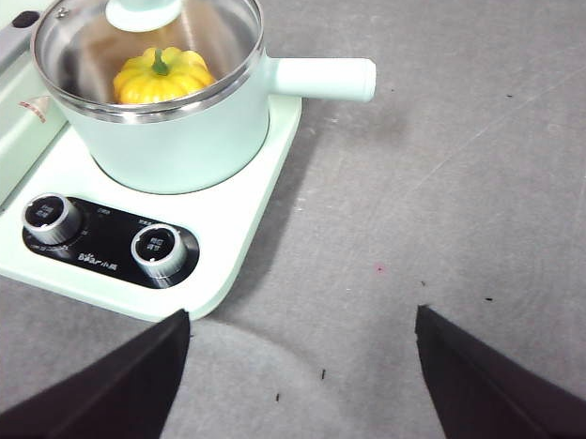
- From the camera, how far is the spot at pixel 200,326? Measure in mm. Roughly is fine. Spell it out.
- three hundred thirty-six millimetres
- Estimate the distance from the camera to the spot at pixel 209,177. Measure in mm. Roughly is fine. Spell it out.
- three hundred thirty-one millimetres
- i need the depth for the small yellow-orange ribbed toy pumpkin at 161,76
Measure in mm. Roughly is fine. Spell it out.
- three hundred twenty-eight millimetres
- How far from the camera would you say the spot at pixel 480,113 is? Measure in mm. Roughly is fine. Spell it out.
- four hundred fifty-two millimetres
